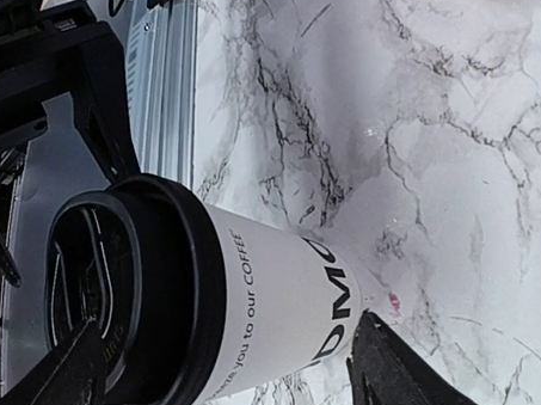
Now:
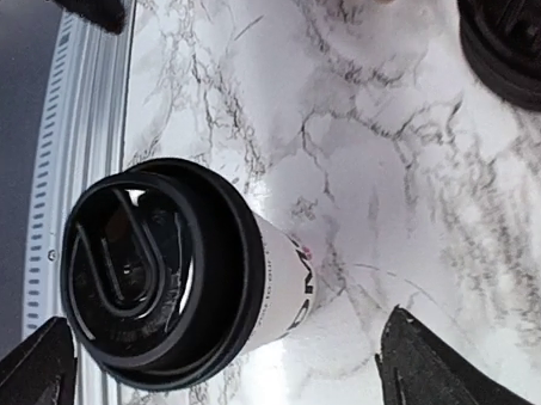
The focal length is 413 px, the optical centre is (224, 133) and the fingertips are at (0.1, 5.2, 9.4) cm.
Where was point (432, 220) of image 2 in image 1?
out of view
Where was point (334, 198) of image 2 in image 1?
[428, 231]
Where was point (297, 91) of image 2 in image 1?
[377, 93]
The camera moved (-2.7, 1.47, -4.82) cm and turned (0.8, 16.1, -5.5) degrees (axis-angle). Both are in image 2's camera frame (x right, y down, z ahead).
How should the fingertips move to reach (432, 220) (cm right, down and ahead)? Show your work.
In image 1: out of view, so can't triangulate
Depth by eye ≈ 19.7 cm
Right of the camera ≈ 11.1 cm
Down from the camera ≈ 4.6 cm
Offset = (right, down, depth) - fingertips = (11.1, 4.6, 19.7) - (0.1, 5.2, 9.4) = (11.0, -0.6, 10.3) cm
Would closing now pinch that exact spot? no
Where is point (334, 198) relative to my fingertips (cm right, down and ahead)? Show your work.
In image 1: (428, 231)
Lens distortion: too large to triangulate
Depth by eye ≈ 23.1 cm
Right of the camera ≈ 6.4 cm
Down from the camera ≈ 3.8 cm
Offset = (right, down, depth) - fingertips = (6.4, 3.8, 23.1) - (0.1, 5.2, 9.4) = (6.3, -1.4, 13.7) cm
Would closing now pinch that exact spot? no
